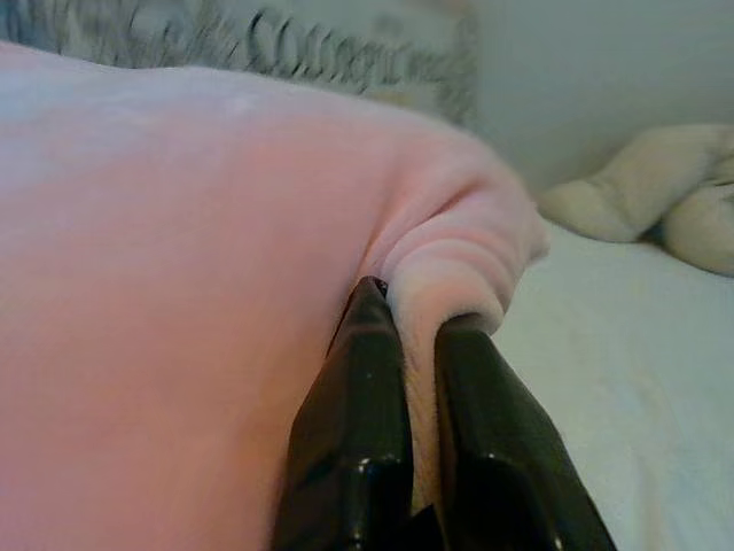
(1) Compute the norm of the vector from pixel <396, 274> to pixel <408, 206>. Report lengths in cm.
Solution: Around 2.7 cm
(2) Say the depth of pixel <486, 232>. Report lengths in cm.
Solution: Around 10.5 cm
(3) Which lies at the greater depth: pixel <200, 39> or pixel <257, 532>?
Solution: Pixel <200, 39>
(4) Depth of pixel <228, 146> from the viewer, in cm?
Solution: Around 11.9 cm
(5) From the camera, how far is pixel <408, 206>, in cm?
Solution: Around 11.2 cm
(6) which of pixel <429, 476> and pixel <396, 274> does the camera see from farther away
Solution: Pixel <396, 274>
